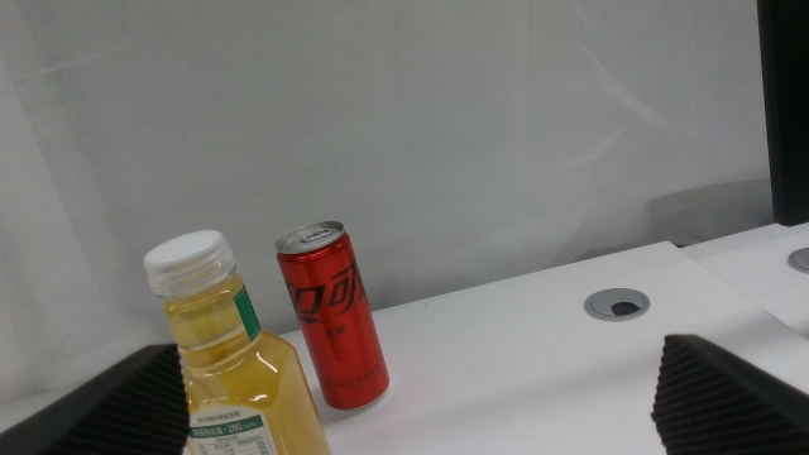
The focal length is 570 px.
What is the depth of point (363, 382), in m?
0.46
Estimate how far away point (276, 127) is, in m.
0.57
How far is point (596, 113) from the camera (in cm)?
62.2
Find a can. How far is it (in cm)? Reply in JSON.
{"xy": [331, 314], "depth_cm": 42.8}
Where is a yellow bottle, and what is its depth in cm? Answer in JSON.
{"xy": [234, 367], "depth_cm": 28.8}
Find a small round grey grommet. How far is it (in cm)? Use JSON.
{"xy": [617, 303], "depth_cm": 53.0}
